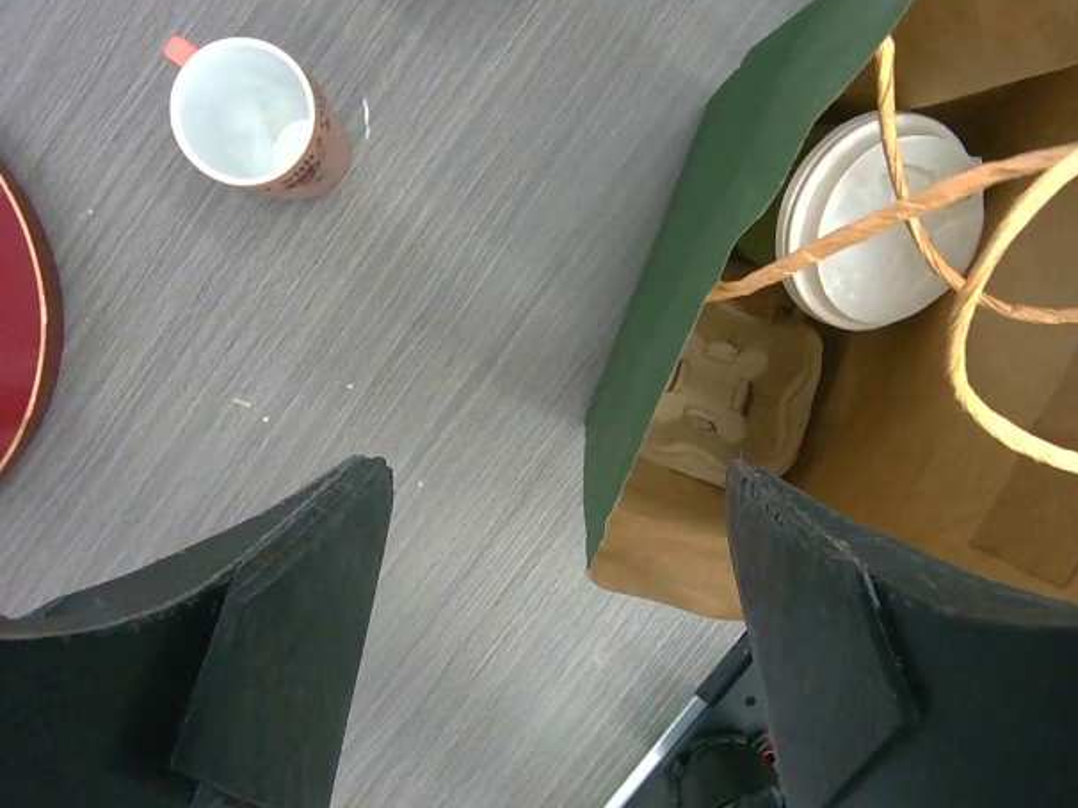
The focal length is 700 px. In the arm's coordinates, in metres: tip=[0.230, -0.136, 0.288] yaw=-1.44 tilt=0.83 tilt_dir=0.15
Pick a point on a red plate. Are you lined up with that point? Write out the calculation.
Red plate: pixel (29, 282)
Where the gripper would land if lowered vertically: (569, 395)
Error right in the image ≈ -0.322 m
Error up in the image ≈ 0.068 m
Image right, in the arm's axes = (cos(yaw), sin(yaw)) = (cos(-1.44), sin(-1.44)) = (0.130, -0.991)
Image up, in the arm's axes = (-sin(yaw), cos(yaw)) = (0.991, 0.130)
Move = error right * image right + error up * image up = -0.322 * (0.130, -0.991) + 0.068 * (0.991, 0.130) = (0.026, 0.328) m
Goal = tip + move = (0.230, -0.136) + (0.026, 0.328) = (0.256, 0.192) m
Distance to move = sqrt(0.026^2 + 0.328^2) = 0.329 m
Lined up (within 0.02 m)? 0.329 >= 0.02, so no
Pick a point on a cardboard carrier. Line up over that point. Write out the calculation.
Cardboard carrier: pixel (1018, 43)
Where the gripper would land if lowered vertically: (569, 395)
Error right in the image ≈ 0.161 m
Error up in the image ≈ 0.135 m
Image right, in the arm's axes = (cos(yaw), sin(yaw)) = (cos(-1.44), sin(-1.44)) = (0.130, -0.991)
Image up, in the arm's axes = (-sin(yaw), cos(yaw)) = (0.991, 0.130)
Move = error right * image right + error up * image up = 0.161 * (0.130, -0.991) + 0.135 * (0.991, 0.130) = (0.155, -0.142) m
Goal = tip + move = (0.230, -0.136) + (0.155, -0.142) = (0.385, -0.278) m
Distance to move = sqrt(0.155^2 + (-0.142)^2) = 0.210 m
Lined up to begin with (within 0.02 m)? 0.210 >= 0.02, so no
